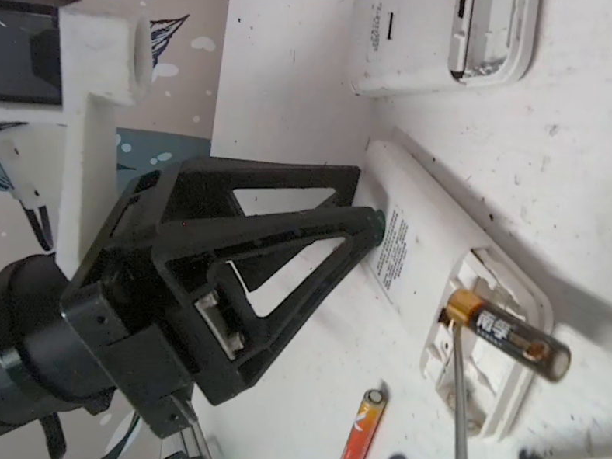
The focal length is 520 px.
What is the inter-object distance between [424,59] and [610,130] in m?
0.09

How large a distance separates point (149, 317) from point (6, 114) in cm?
7.6

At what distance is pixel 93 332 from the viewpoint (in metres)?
0.20

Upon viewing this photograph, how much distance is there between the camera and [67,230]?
21.6cm

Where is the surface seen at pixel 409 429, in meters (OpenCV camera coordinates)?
(0.045, 0.079, 0.225)

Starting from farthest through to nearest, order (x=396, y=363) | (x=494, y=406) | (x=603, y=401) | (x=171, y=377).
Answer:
1. (x=396, y=363)
2. (x=171, y=377)
3. (x=494, y=406)
4. (x=603, y=401)

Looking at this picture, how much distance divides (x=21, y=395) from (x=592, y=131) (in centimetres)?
22.4

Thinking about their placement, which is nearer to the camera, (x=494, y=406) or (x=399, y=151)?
(x=494, y=406)

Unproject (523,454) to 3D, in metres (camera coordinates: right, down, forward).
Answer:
(0.068, 0.067, 0.159)

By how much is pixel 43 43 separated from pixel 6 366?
4.36 inches

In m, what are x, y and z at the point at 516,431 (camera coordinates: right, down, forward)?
(0.068, 0.062, 0.162)

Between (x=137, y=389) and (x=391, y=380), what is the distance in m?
0.10

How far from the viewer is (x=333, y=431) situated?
29.7 centimetres

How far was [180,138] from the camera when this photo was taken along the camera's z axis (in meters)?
0.74

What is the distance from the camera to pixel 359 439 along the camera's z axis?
0.25 metres

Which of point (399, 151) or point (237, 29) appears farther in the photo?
point (237, 29)

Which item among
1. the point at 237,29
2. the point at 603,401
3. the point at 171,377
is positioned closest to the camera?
the point at 603,401

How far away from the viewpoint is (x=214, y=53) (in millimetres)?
735

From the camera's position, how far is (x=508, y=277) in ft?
0.52

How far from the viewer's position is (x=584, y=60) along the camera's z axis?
13.9 cm

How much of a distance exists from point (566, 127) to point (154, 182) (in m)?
0.18

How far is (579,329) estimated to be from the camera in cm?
13.9

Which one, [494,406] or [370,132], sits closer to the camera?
[494,406]
